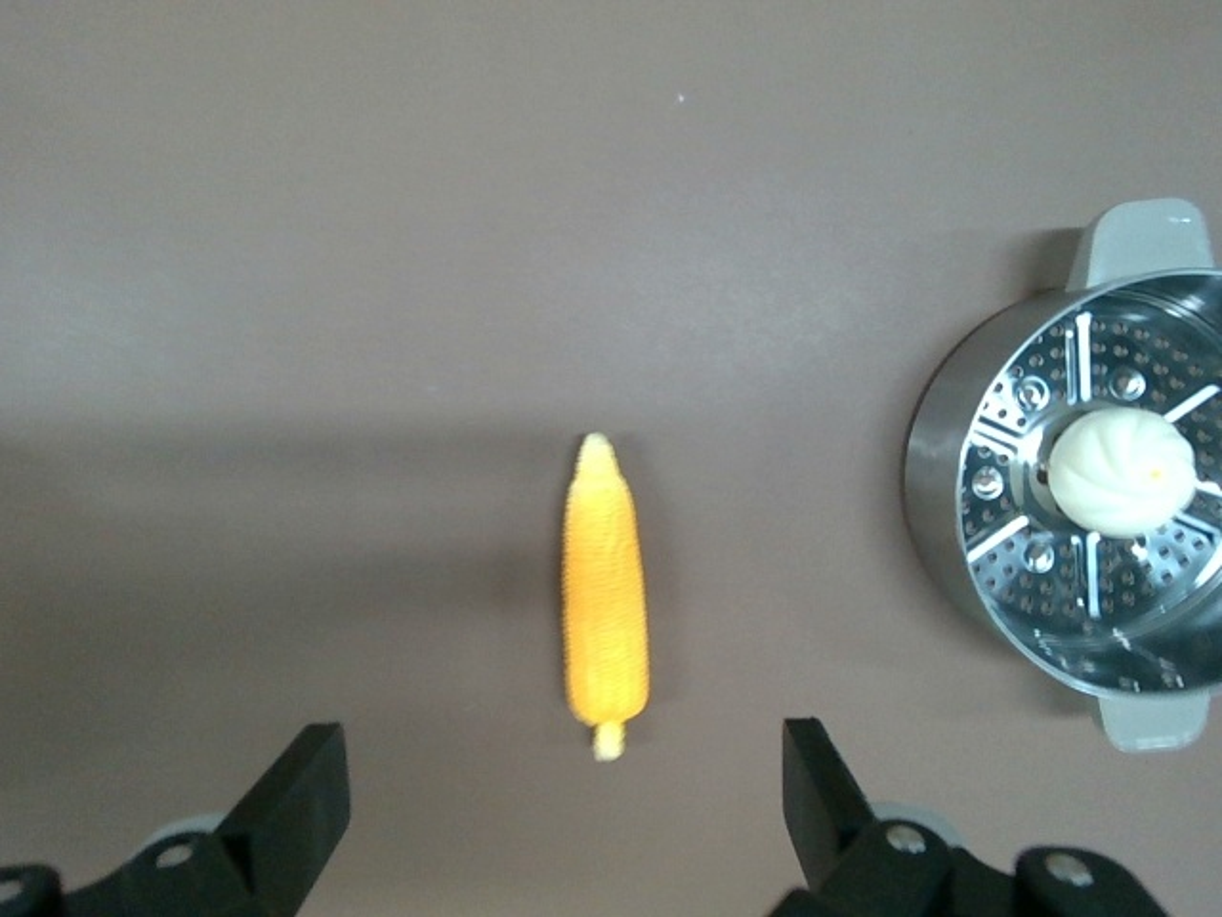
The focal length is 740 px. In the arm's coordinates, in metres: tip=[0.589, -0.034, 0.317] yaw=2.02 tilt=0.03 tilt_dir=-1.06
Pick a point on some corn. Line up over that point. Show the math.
Corn: pixel (604, 581)
Where the gripper would land: (607, 505)
Error right in the picture ≈ -0.002 m
Error up in the picture ≈ -0.044 m
Picture right, in the arm's axes = (cos(yaw), sin(yaw)) = (cos(2.02), sin(2.02)) = (-0.434, 0.901)
Picture up, in the arm's axes = (-sin(yaw), cos(yaw)) = (-0.901, -0.434)
Move = error right × picture right + error up × picture up = -0.002 × (-0.434, 0.901) + (-0.044) × (-0.901, -0.434) = (0.041, 0.017) m
Goal = tip + move = (0.589, -0.034) + (0.041, 0.017) = (0.630, -0.017) m
Length of the move = √(0.041² + 0.017²) = 0.044 m
Lined up to begin with (within 0.02 m)? 0.044 ≥ 0.02, so no
